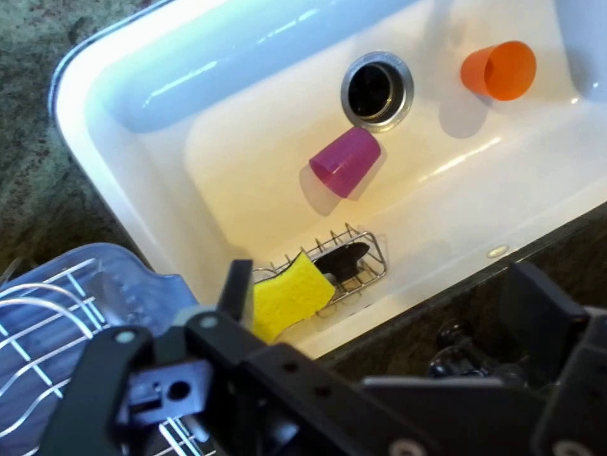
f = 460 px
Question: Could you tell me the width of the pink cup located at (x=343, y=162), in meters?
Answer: 0.092

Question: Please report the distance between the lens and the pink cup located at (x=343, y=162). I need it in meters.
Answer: 0.630

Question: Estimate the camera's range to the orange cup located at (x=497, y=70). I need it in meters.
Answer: 0.622

